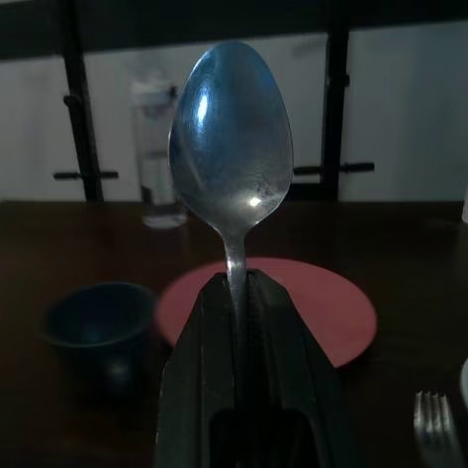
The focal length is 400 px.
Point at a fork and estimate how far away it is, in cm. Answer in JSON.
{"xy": [436, 431], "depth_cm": 27.2}
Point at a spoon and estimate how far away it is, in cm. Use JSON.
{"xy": [231, 149], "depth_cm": 12.4}
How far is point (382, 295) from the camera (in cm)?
44.8
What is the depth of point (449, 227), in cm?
60.3
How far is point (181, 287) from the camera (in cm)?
46.5
